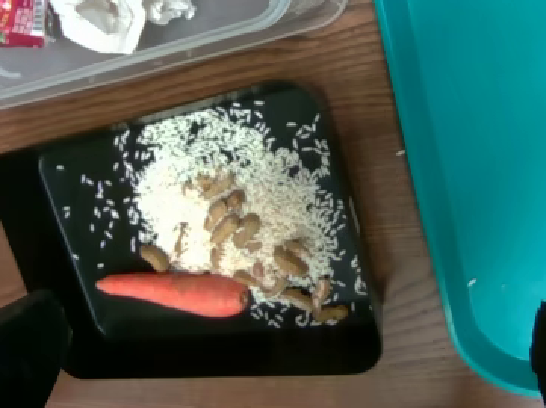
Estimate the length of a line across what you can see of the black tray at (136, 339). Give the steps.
Real span ≈ 19.4 cm
Opposite edges: (150, 114), (216, 375)
Apparent span = √((216 - 150)² + (375 - 114)²) = 269 px
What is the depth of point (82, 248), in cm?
40.1
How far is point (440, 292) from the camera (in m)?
0.294
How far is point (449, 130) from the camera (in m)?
0.285
